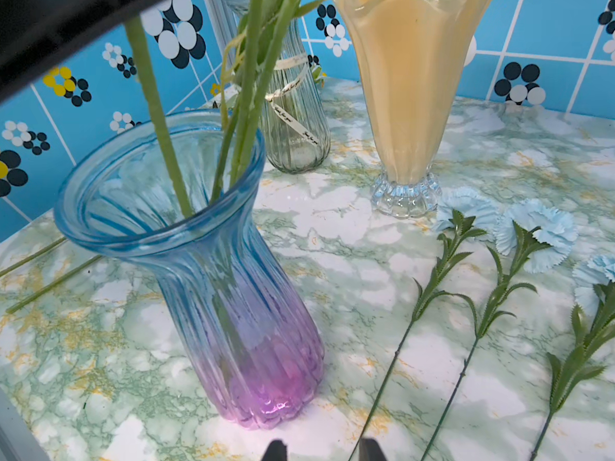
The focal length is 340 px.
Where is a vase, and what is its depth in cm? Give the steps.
Location: (247, 329)
Edge pixels: (119, 134), (322, 369)
Apparent span = sqrt((322 - 119)**2 + (369 - 134)**2) = 311 px
Real span ~ 21.0 cm
Depth = focal length * real span / apparent span = 340 * 21.0 / 311 = 23.0 cm
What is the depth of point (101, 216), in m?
0.171
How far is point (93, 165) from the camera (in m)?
0.177
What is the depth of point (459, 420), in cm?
28.5
